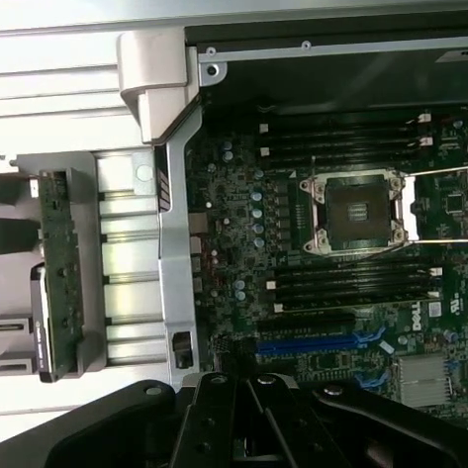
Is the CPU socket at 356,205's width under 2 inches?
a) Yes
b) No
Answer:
b
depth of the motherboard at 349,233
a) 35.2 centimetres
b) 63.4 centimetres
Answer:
a
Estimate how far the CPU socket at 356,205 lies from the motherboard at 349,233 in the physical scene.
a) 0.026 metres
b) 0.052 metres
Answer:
a
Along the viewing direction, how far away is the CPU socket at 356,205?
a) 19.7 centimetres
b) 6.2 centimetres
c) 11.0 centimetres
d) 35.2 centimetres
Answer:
d
